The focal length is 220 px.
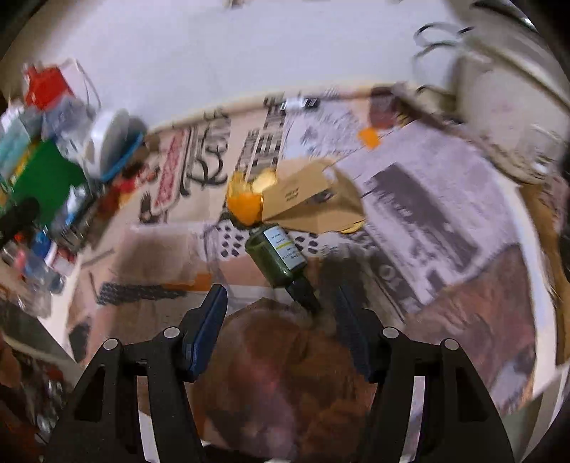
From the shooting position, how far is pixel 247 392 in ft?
0.546

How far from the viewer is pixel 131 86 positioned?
35.2 centimetres

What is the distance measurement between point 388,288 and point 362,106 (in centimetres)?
36.4

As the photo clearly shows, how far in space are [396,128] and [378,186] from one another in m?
0.162

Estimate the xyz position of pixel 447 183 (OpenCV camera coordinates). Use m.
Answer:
(0.240, -0.074, 0.235)

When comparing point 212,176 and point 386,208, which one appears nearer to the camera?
point 386,208

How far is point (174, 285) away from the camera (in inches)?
9.60

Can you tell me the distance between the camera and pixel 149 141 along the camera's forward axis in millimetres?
428

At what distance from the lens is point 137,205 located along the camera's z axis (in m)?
0.349

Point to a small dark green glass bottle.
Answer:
(280, 258)

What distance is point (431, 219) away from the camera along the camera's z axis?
216 mm

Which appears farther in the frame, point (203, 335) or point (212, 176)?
point (212, 176)

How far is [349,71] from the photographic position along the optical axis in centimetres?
32.5

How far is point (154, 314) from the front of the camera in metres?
0.228

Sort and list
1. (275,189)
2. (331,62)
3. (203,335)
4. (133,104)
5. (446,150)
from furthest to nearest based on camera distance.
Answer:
(133,104), (331,62), (446,150), (275,189), (203,335)

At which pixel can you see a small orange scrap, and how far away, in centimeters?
(369, 137), 31.3 centimeters

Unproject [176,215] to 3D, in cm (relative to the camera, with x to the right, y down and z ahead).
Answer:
(-15.5, -3.0, 30.7)

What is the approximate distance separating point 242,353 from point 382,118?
17.11 inches

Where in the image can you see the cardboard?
(306,199)

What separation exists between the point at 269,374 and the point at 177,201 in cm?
28.3
